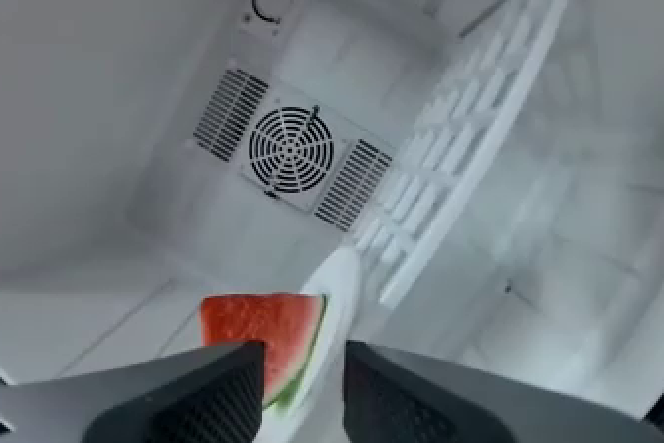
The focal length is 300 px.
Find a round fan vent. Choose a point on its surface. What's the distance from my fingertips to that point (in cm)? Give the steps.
Where the fingertips would meet: pixel (285, 343), depth: about 10.7 cm
Round fan vent: pixel (293, 147), depth: about 28.8 cm
Ahead = object depth - fingertip depth = 28.8 - 10.7 = 18.1 cm
Right of the fingertips: about -0.3 cm
Down from the fingertips: about -10.6 cm
Total distance = sqrt(ahead^2 + right^2 + down^2) = sqrt(18.1^2 + (-0.3)^2 + (-10.6)^2) = 21.0 cm
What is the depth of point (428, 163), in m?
0.17
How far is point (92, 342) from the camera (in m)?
0.18
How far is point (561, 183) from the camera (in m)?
0.25
